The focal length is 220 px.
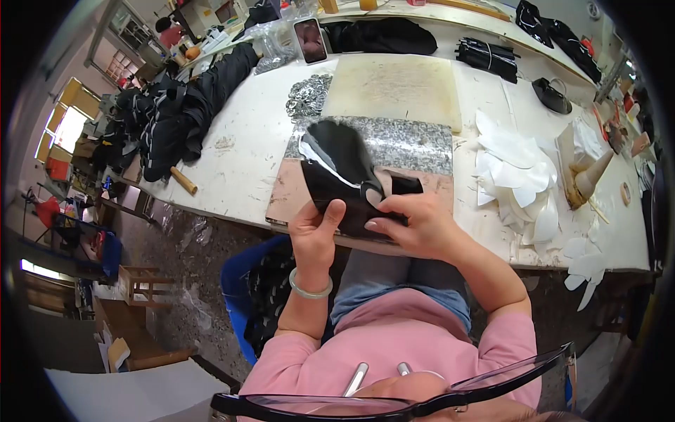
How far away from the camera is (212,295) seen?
1.273 m

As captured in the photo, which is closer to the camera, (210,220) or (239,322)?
(239,322)

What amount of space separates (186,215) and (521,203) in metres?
2.088

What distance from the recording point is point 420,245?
0.238 meters

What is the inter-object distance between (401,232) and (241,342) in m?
1.042

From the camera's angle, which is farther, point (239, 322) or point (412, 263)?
point (239, 322)

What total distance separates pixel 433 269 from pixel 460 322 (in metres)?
0.164

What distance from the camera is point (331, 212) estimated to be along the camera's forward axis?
0.255 meters

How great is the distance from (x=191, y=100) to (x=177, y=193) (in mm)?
334

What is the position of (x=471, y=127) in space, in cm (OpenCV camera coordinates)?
(32.5, -20.1, 42.9)

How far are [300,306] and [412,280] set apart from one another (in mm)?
299

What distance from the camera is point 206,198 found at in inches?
21.98

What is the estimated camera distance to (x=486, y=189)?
1.233 feet

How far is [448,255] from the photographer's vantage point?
23.1 cm

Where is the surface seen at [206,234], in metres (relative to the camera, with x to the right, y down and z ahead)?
(-0.980, 0.183, 1.394)

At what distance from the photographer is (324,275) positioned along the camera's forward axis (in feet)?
0.996

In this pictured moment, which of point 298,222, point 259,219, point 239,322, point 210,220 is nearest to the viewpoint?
point 298,222

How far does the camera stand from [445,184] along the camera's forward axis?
0.387 m

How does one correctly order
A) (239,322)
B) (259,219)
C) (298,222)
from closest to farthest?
(298,222)
(259,219)
(239,322)

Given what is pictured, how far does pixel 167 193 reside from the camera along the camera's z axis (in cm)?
63.1

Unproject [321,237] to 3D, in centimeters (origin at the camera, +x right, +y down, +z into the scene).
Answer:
(-2.0, 3.3, 26.2)

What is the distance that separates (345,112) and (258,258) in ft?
2.671
